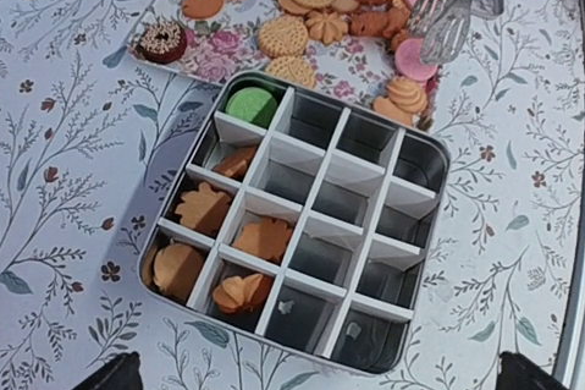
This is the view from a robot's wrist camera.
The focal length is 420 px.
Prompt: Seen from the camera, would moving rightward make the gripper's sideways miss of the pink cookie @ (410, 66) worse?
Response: no

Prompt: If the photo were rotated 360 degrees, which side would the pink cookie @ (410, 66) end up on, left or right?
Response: right

